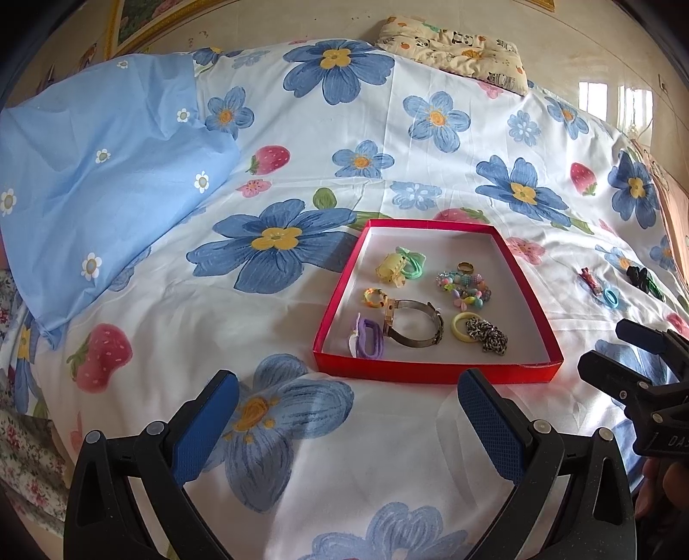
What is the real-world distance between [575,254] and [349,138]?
56.7 centimetres

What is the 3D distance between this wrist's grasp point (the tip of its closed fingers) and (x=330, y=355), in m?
0.08

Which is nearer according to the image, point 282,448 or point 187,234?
point 282,448

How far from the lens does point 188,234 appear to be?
422 mm

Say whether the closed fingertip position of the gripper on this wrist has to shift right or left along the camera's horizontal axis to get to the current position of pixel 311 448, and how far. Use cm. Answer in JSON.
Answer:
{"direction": "left", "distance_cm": 2.4}

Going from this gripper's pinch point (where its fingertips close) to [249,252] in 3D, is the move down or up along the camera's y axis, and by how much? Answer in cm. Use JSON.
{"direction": "up", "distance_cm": 9.9}

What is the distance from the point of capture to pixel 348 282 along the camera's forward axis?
0.31m

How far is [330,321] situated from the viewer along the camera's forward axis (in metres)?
0.25

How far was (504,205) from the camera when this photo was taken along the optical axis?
0.51 metres

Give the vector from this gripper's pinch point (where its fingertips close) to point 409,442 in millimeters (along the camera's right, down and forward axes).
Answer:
(38, 58, 16)

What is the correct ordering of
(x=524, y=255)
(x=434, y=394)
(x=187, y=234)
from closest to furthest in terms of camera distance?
1. (x=434, y=394)
2. (x=524, y=255)
3. (x=187, y=234)

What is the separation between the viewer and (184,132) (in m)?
0.53

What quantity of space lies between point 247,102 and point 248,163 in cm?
18.4

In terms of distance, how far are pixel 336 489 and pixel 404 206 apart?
1.662 ft

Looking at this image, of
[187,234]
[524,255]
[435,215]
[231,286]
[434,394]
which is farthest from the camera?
[435,215]

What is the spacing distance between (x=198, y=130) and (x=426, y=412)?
0.82 m

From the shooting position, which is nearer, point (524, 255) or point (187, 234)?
point (524, 255)

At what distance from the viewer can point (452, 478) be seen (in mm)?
124

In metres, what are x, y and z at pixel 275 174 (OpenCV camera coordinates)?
(-0.183, -0.299, 0.594)

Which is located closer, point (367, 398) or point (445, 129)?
point (367, 398)

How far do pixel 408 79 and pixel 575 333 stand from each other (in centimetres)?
64.2

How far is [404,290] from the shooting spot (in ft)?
1.00

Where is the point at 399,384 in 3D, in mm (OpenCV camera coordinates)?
(37, 66, 187)

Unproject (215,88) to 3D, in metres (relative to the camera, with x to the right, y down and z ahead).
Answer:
(-0.385, -0.594, 0.518)

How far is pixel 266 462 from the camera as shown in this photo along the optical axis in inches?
5.64

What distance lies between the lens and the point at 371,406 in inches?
6.62

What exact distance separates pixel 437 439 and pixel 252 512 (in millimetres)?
129
